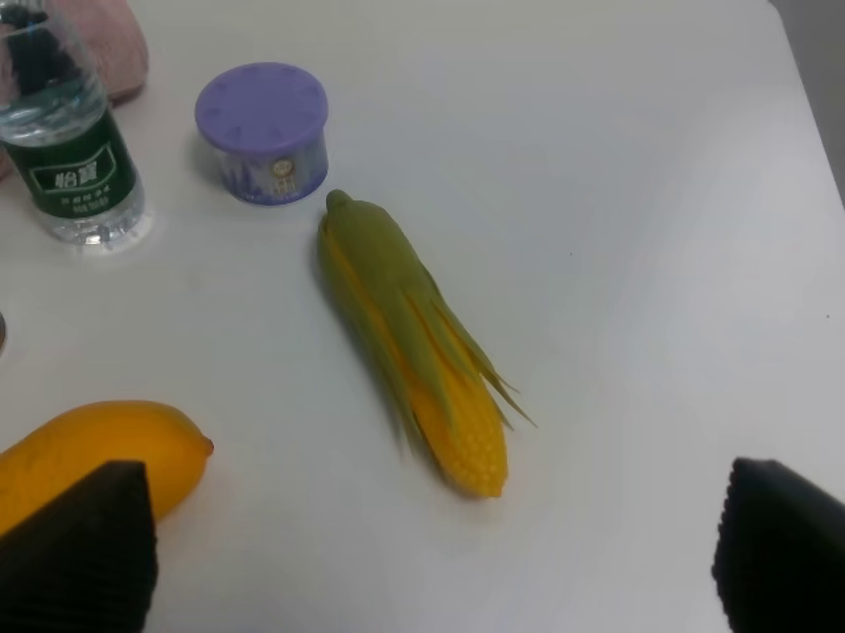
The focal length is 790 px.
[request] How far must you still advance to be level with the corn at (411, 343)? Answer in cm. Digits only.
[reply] 26.5
